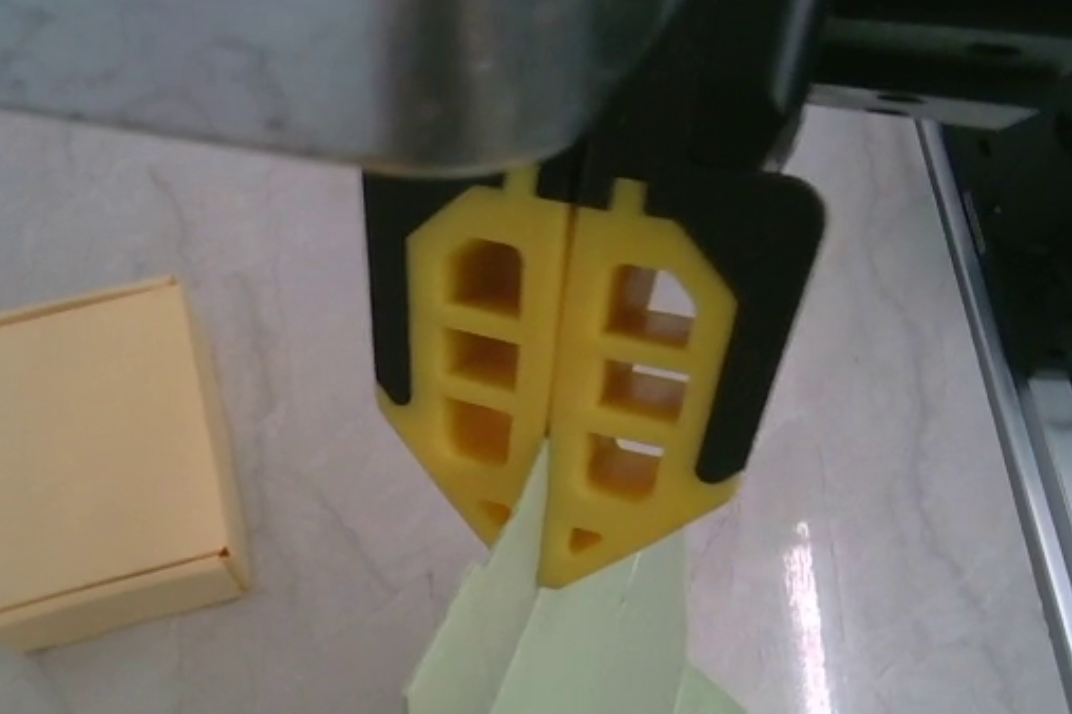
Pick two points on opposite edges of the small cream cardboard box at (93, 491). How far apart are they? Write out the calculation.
True span ≈ 15.4 cm
Opposite edges: (53, 305), (123, 625)
Span in pixels = √((123 - 53)² + (625 - 305)²) = 328 px
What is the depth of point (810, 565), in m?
0.38
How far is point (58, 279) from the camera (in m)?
0.45
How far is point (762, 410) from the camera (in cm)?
9.7
